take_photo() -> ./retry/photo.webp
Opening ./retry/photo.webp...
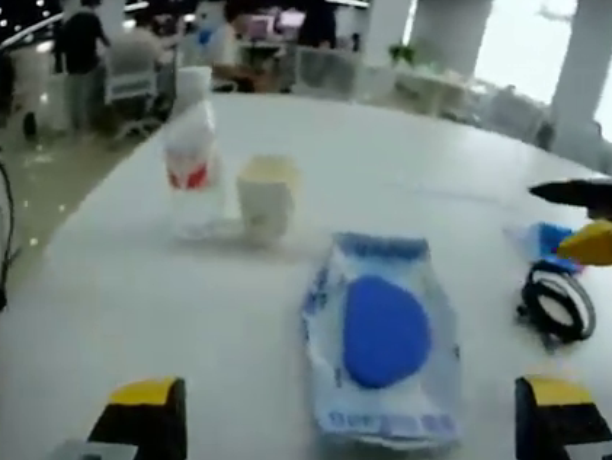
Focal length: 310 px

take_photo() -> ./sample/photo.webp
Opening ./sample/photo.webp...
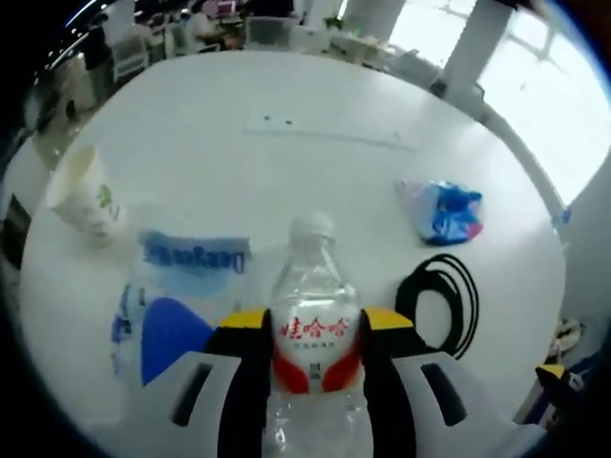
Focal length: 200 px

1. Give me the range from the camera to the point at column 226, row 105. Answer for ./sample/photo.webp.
Approximately 26.5 cm
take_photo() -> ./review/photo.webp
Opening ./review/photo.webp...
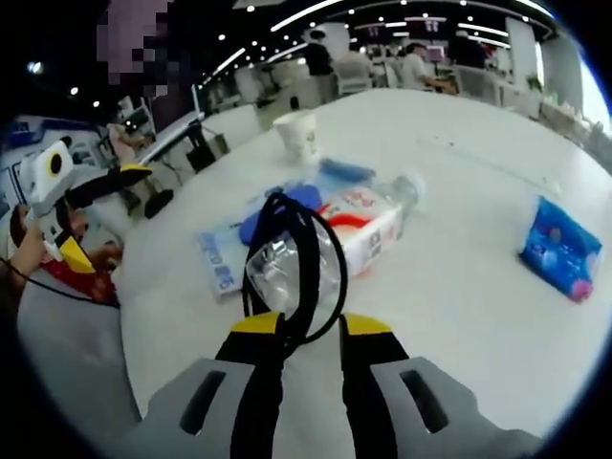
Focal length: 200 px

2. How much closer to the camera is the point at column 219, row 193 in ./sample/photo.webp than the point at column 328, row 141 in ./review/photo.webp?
20.1 cm
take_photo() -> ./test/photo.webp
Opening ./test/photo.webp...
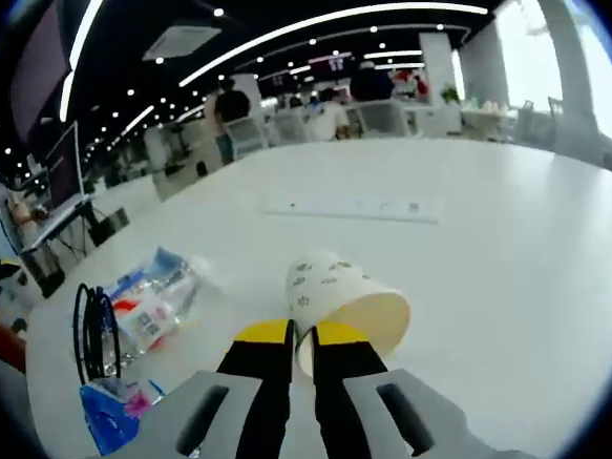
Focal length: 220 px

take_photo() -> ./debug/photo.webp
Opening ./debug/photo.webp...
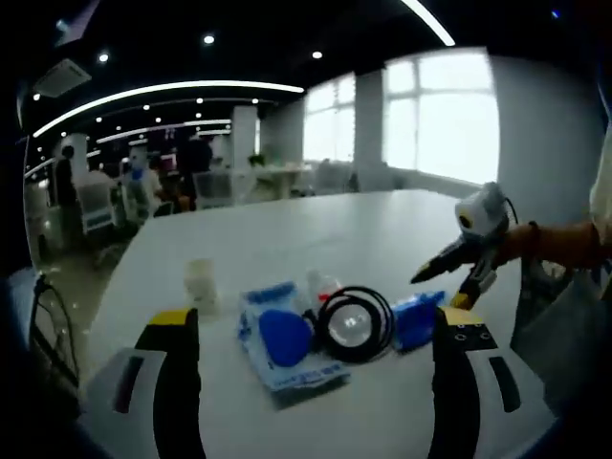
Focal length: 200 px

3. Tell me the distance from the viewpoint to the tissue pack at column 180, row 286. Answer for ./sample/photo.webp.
Approximately 11.8 cm
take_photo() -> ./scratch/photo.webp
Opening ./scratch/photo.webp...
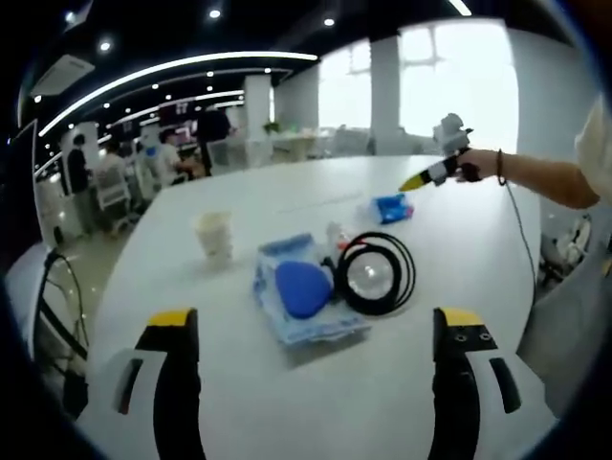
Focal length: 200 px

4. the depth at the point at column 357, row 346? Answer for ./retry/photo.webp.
Approximately 21.5 cm
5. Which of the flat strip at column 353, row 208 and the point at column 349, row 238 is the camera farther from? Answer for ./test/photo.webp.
The flat strip at column 353, row 208
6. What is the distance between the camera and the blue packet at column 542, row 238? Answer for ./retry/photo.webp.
Approximately 33.8 cm
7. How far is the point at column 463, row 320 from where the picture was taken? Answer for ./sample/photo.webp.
Approximately 16.2 cm
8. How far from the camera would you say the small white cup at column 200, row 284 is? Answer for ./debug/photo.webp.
Approximately 27.9 cm
